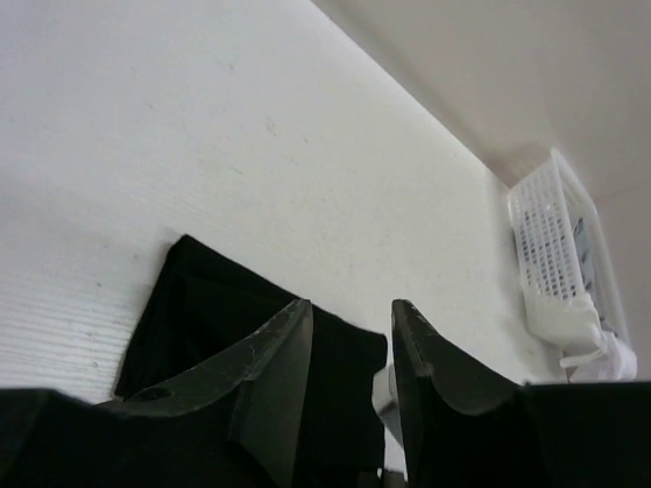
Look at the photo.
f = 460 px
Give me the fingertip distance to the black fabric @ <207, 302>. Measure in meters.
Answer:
0.181 m
